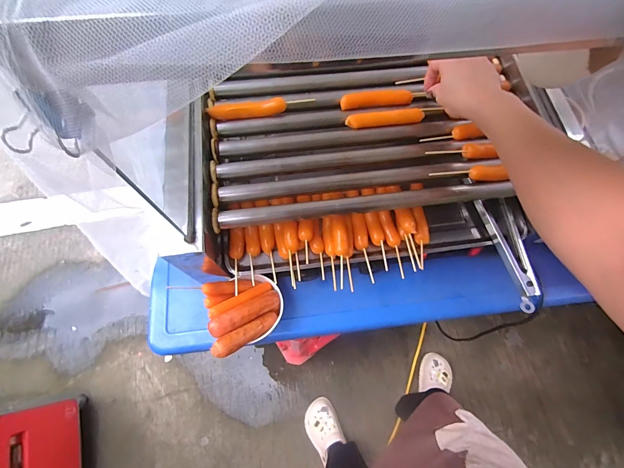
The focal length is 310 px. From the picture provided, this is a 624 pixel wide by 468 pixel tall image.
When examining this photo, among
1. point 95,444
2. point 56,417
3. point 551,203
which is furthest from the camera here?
point 95,444

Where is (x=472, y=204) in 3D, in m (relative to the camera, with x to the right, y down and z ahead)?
(0.261, -0.048, 0.505)

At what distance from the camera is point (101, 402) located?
42.00 inches

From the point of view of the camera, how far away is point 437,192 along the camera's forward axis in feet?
1.41

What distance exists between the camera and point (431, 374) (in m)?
1.09

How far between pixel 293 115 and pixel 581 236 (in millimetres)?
378

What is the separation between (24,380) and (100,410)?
288mm

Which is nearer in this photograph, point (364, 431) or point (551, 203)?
point (551, 203)

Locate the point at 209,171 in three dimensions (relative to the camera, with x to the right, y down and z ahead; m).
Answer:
(-0.140, -0.086, 0.420)

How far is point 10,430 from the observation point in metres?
0.77

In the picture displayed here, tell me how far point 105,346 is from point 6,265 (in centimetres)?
56.5

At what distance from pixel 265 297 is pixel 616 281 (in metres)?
0.40

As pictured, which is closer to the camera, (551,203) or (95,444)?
(551,203)

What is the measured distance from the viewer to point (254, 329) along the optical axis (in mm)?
464

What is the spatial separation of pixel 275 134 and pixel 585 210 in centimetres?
38.1

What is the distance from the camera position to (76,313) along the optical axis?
1173 mm

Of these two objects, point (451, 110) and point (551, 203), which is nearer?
point (551, 203)

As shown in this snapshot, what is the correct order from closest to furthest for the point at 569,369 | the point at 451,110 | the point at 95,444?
the point at 451,110 → the point at 95,444 → the point at 569,369

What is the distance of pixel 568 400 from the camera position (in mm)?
1146

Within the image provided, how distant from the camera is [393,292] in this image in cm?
56.5

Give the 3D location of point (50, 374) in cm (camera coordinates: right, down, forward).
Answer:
(-93.9, 50.5, 110.0)

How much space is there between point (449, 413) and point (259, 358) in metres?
0.69

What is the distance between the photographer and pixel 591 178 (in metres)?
0.28
